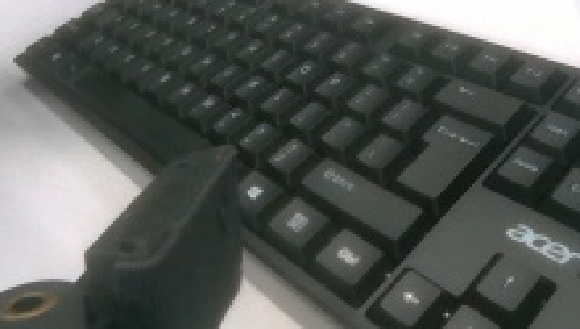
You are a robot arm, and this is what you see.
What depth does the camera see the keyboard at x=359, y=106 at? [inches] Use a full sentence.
The picture puts the keyboard at x=359, y=106 at a depth of 8.7 inches.
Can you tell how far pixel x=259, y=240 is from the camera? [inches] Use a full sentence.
The camera sees pixel x=259, y=240 at a depth of 7.8 inches.
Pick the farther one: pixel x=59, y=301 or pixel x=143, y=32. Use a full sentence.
Between pixel x=59, y=301 and pixel x=143, y=32, the one lying at greater depth is pixel x=143, y=32.
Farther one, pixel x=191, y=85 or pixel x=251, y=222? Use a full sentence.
Depth comparison of pixel x=191, y=85 and pixel x=251, y=222: the farther is pixel x=191, y=85.
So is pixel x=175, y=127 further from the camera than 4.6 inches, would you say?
yes
